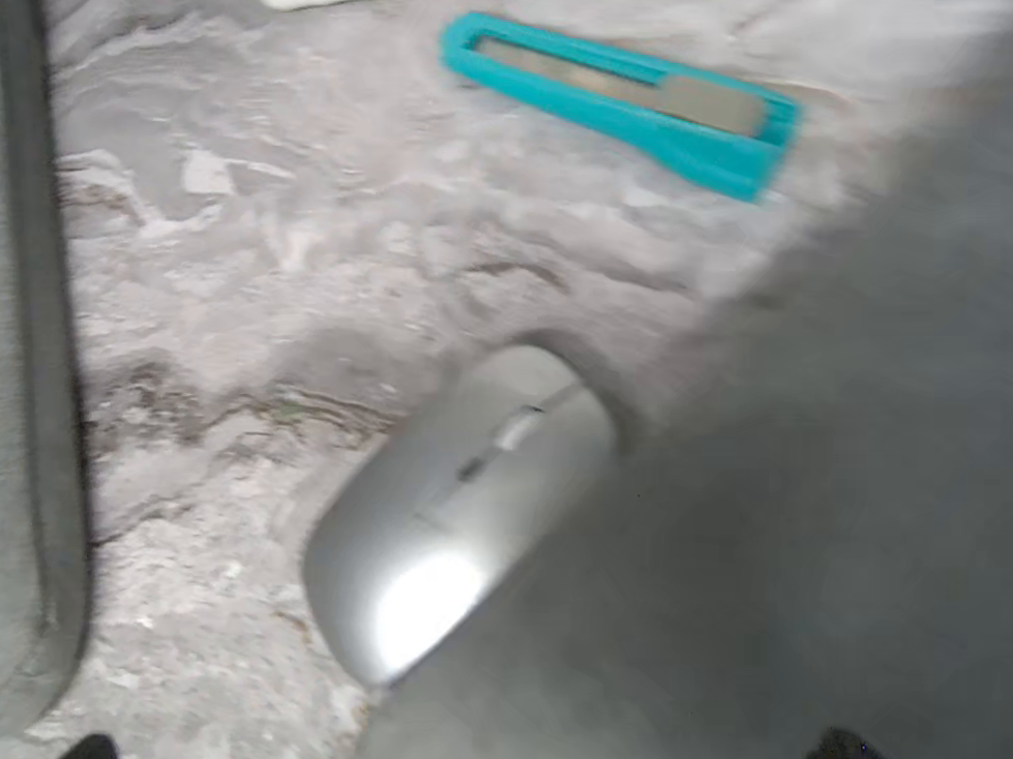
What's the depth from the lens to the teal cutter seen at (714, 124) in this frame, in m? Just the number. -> 0.218
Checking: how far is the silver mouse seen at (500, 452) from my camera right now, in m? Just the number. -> 0.201
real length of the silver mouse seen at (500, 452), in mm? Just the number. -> 105
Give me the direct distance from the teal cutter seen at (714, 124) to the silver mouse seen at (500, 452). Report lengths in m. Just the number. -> 0.117
